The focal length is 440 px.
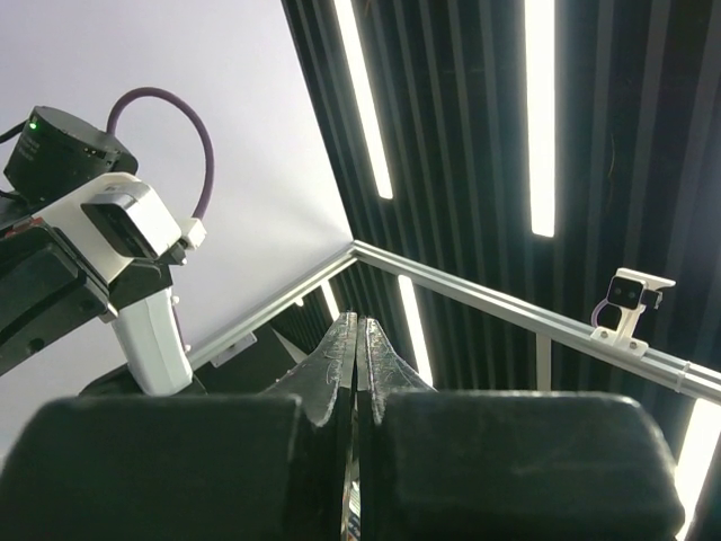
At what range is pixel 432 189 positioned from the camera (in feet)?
7.816

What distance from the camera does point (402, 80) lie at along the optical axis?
217.1 cm

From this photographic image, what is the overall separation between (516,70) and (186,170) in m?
1.486

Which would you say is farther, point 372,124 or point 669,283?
point 372,124

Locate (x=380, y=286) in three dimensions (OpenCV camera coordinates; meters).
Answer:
(0.146, 0.107, 3.330)

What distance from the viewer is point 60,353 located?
72.6cm

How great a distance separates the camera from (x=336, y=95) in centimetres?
262.1

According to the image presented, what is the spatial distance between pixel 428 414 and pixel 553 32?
1.821 meters

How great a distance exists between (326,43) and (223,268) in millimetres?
2057

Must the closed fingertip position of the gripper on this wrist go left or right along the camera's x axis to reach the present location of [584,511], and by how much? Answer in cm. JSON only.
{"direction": "right", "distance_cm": 1.7}

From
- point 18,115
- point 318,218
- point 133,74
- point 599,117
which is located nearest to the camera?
point 18,115

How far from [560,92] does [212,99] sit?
1.350m

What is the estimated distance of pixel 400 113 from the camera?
226.9cm

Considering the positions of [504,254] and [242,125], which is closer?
[242,125]

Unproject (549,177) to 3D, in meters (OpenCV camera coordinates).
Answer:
(0.765, -0.386, 1.785)

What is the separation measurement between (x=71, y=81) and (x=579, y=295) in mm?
2014

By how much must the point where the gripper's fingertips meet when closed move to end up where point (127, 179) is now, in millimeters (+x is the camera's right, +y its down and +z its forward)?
(-135, -72, 109)

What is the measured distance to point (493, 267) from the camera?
233.8 cm

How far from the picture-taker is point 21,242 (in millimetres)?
237

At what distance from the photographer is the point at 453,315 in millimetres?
2830

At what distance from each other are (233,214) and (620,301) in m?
0.664

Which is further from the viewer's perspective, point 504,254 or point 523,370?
point 523,370

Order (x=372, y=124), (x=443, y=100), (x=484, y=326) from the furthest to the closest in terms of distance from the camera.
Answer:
1. (x=484, y=326)
2. (x=372, y=124)
3. (x=443, y=100)

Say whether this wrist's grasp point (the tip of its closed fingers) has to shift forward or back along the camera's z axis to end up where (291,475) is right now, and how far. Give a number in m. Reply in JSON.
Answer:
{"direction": "back", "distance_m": 0.113}

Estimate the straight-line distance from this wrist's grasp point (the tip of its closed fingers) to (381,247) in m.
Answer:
2.924

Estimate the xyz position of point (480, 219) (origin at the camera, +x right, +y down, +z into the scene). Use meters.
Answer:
(0.599, -0.267, 2.210)

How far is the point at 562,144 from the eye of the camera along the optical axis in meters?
1.703
